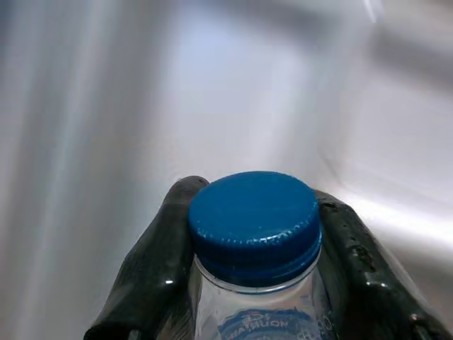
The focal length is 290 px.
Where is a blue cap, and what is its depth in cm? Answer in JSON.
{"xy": [255, 226], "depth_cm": 6.2}
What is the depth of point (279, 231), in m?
0.061
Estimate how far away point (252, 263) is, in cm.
6.0
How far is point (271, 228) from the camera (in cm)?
6.1
